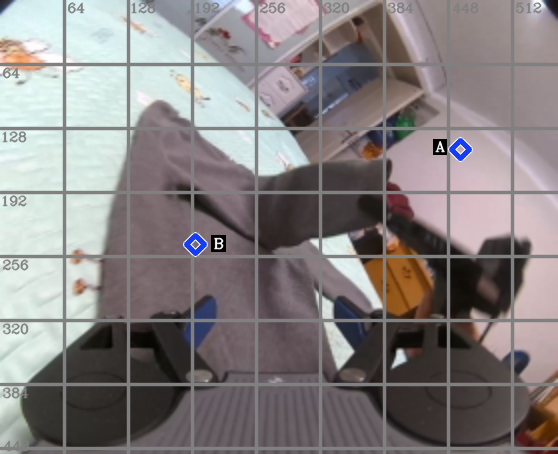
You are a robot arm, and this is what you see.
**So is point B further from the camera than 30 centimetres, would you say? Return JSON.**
{"value": false}

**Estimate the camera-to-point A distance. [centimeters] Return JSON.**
{"value_cm": 188}

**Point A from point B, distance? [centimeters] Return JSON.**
{"value_cm": 256}

